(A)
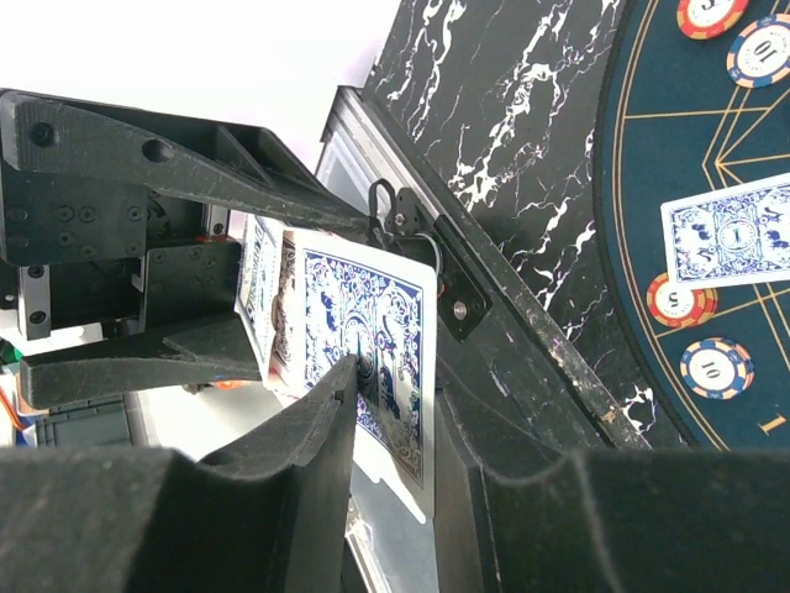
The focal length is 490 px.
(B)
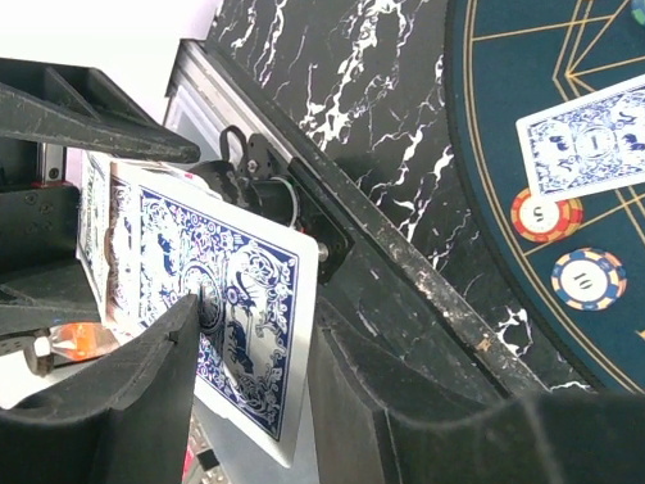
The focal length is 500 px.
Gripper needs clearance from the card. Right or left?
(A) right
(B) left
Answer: (B) left
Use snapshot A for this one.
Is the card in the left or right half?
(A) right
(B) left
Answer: (A) right
